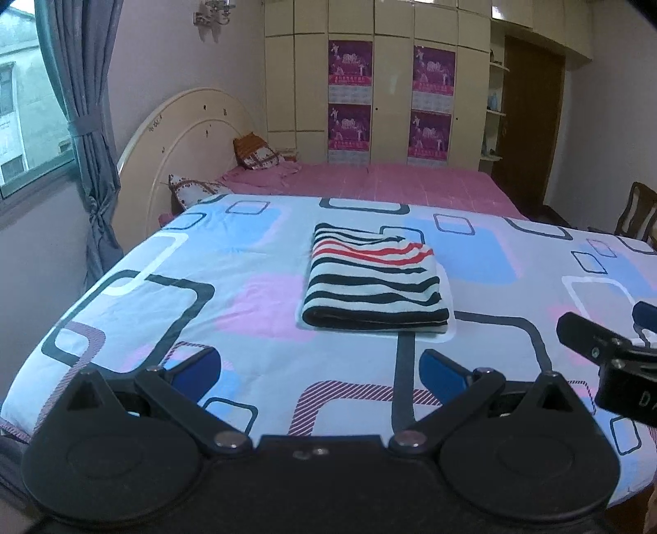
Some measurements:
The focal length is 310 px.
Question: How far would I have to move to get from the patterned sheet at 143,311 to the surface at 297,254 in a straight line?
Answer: Around 311 millimetres, point to point.

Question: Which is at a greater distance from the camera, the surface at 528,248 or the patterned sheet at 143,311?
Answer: The more distant is the surface at 528,248.

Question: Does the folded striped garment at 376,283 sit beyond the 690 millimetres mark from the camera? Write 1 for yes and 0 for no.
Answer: 0

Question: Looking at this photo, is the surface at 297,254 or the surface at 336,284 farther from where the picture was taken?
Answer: The surface at 297,254.

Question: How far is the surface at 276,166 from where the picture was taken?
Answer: Approximately 2103 millimetres.

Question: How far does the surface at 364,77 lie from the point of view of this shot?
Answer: Its depth is about 2231 millimetres.

